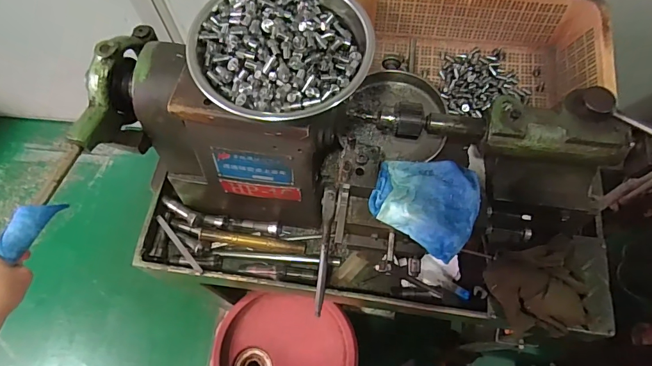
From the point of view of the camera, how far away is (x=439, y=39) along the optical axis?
2.518 feet

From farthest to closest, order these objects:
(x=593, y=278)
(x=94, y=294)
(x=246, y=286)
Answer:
(x=94, y=294)
(x=246, y=286)
(x=593, y=278)

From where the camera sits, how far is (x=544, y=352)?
3.960ft

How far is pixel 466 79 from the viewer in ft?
2.386

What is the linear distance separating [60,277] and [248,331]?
774 mm

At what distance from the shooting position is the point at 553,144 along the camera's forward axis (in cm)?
45.6

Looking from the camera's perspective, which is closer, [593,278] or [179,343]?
[593,278]

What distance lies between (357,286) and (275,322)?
1.169 feet

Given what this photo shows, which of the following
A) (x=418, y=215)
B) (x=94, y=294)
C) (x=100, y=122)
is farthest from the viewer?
(x=94, y=294)

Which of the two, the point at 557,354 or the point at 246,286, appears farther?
the point at 557,354

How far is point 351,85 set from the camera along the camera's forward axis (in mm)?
377

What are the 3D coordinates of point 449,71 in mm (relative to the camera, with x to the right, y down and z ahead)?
(220, -199, 740)

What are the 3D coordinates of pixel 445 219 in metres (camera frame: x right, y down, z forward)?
(0.126, 0.038, 0.440)

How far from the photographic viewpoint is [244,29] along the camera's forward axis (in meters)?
0.382

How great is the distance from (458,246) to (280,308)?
584 mm

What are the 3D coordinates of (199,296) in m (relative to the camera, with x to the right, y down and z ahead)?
(-0.396, 0.356, 1.305)

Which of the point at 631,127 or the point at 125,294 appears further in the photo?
the point at 125,294

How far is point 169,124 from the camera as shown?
47.9cm

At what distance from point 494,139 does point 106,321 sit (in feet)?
4.174

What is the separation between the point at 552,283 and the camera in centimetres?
55.4

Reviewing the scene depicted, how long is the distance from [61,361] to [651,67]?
1.784m

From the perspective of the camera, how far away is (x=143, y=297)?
1286 mm

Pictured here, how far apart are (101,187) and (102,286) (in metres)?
0.342
